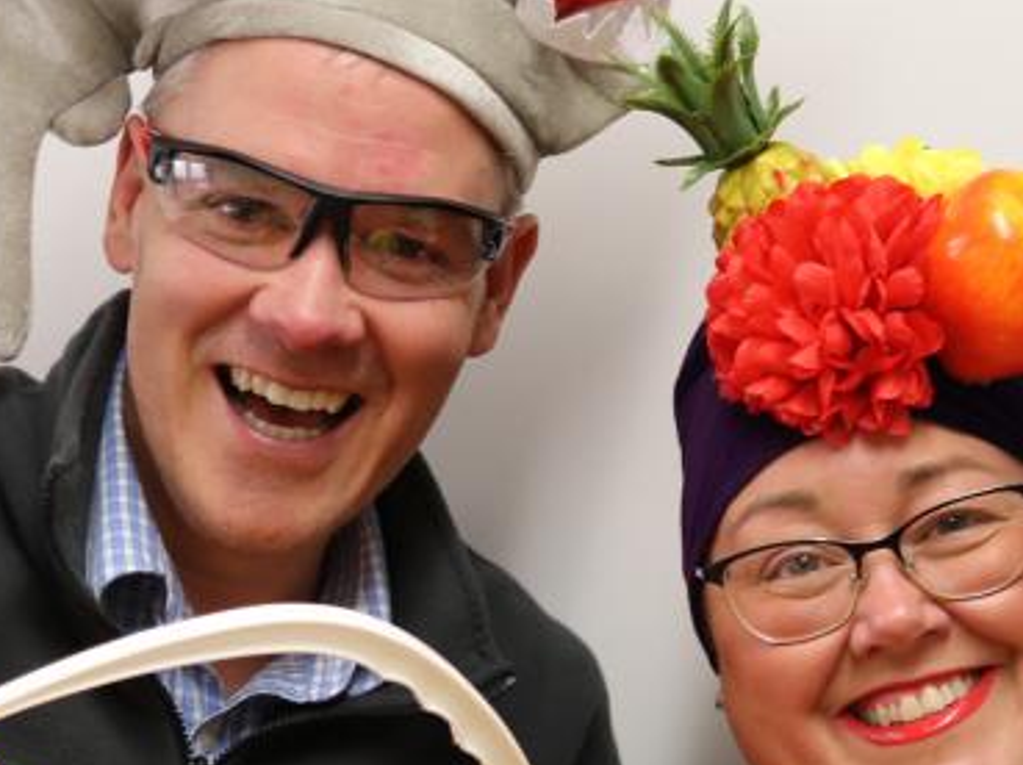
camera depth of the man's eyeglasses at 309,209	1.2 meters
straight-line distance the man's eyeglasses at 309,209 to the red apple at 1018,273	0.3 meters
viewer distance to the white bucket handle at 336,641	1.0 meters
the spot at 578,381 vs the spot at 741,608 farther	The spot at 578,381
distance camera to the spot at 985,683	1.2 meters
